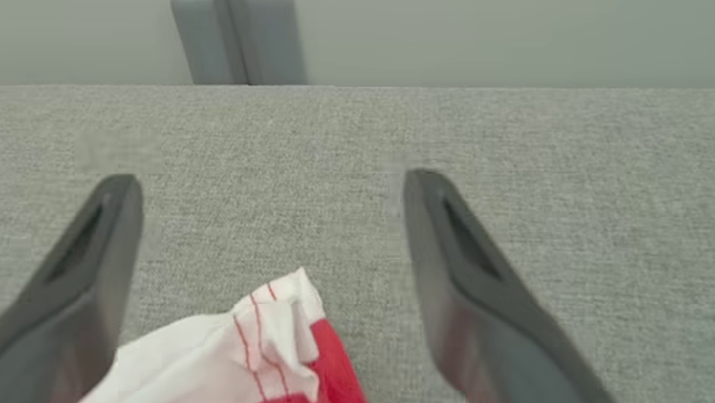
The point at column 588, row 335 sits 17.5 centimetres from the camera.
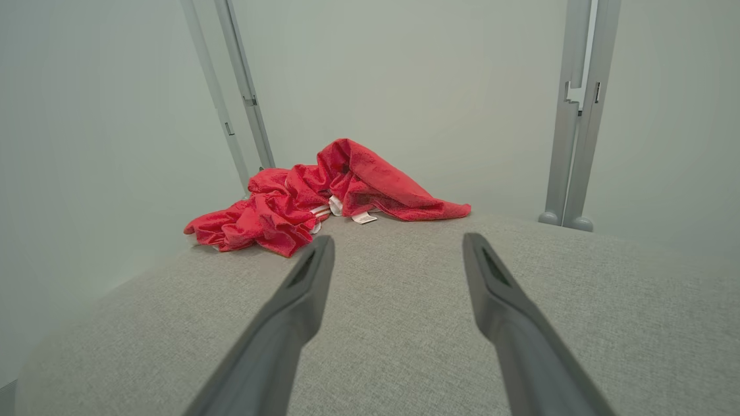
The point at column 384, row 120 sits 86.0 centimetres from the camera.
